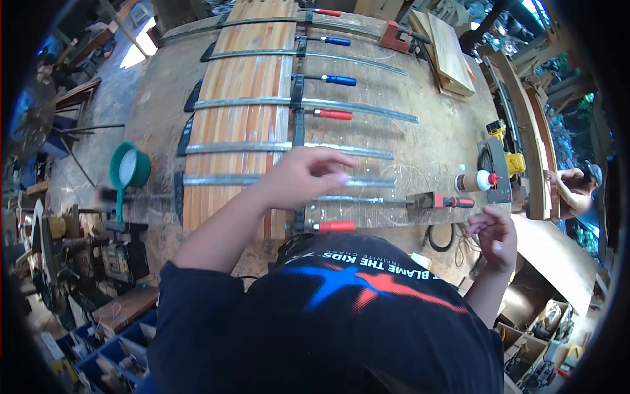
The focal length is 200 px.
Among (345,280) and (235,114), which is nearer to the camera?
(345,280)

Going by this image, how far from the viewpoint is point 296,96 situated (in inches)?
19.11

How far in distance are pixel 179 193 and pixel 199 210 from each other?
3.00 inches

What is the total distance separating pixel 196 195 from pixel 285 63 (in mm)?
460

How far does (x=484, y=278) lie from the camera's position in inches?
10.91

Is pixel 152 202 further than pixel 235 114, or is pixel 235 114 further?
pixel 152 202

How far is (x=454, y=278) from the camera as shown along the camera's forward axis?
1.549m

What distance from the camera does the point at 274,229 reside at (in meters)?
0.479

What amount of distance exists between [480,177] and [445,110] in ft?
1.114

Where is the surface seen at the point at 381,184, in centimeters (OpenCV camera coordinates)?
(18.4, -4.9, 50.2)

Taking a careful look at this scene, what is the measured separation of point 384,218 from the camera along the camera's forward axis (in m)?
0.601

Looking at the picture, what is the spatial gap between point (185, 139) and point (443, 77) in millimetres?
974

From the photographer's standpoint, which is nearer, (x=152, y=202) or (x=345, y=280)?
(x=345, y=280)

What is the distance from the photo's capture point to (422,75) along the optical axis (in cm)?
64.8

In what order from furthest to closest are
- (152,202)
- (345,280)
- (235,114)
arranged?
(152,202) → (235,114) → (345,280)

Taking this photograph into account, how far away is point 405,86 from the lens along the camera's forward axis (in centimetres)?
63.0

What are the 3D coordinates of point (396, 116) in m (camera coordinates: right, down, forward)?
(0.246, -0.251, 0.505)

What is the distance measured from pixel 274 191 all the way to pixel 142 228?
5.710ft

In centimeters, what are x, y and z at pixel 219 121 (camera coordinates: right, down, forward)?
(-24.9, -22.4, 48.1)

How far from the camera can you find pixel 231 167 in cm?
47.9

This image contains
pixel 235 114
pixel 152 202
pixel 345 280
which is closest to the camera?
pixel 345 280

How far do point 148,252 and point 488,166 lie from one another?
95.22 inches

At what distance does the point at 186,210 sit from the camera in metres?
0.462
